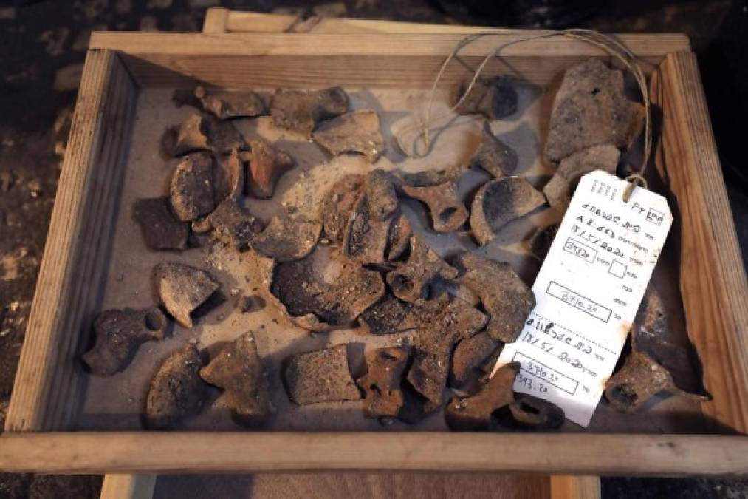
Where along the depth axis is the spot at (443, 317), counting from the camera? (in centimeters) 50.2 centimeters
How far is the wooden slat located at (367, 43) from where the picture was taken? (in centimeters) 54.4 centimeters
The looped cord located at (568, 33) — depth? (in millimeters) 551 millimeters
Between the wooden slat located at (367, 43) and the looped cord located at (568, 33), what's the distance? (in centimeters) 11.9 centimeters
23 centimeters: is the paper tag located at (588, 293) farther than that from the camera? yes
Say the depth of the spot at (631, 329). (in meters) 0.504 meters
